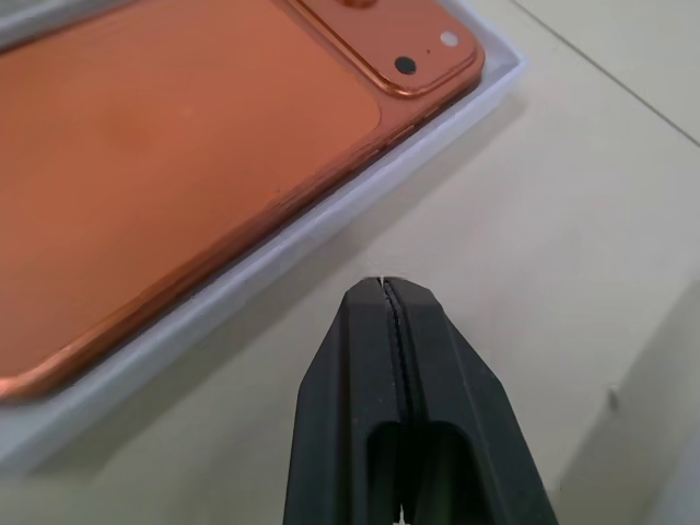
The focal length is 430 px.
Say the depth of the surface at (345,54). A rough figure will do.
approximately 14 cm

I'm trying to tell which is farther from the camera, the surface at (181,422) or the surface at (408,243).
the surface at (408,243)

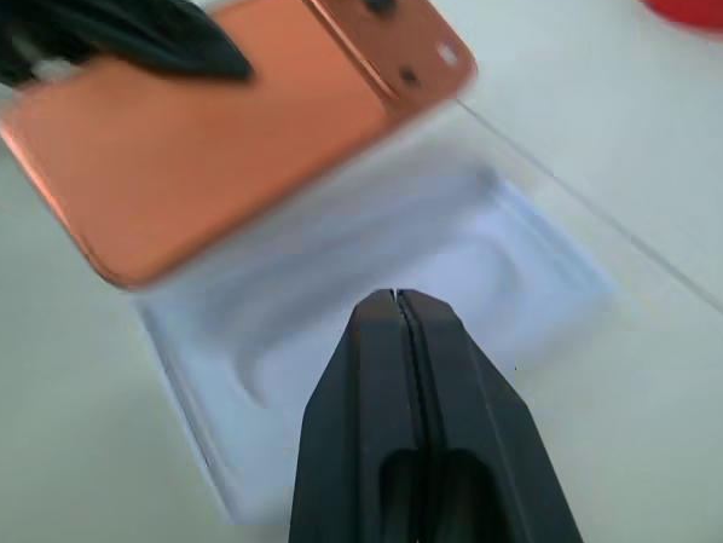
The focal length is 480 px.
Say the depth of the surface at (549,191). A rough figure will do.
approximately 25 cm

I'm trying to tell which is farther from the camera, the surface at (33,39) or the surface at (412,269).
the surface at (412,269)

